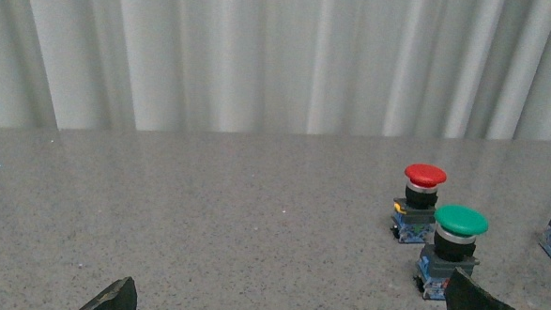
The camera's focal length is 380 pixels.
In the photo, the red-capped button is found to the right of the gripper.
Relative to the gripper, the green-capped push-button is on the right.
